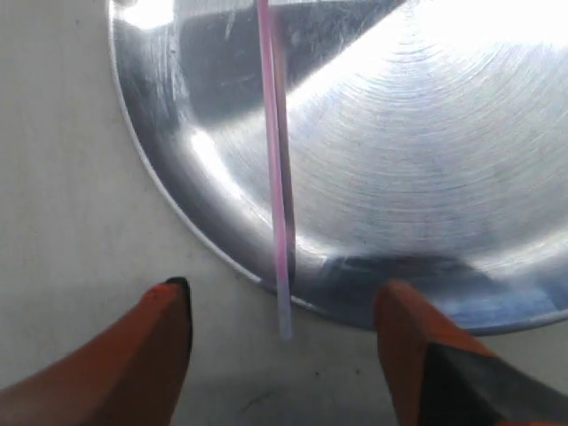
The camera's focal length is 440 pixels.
How far from the camera would you say point (47,61) is? (in cm)
Answer:
~22.9 cm
distance camera point (82,69)
(in cm)
Answer:
~22.3 cm
whats closer to the camera point (161,59) or point (477,106)
Answer:
Point (477,106)
the depth at point (305,179)? (in cm)
Answer:
~19.2 cm
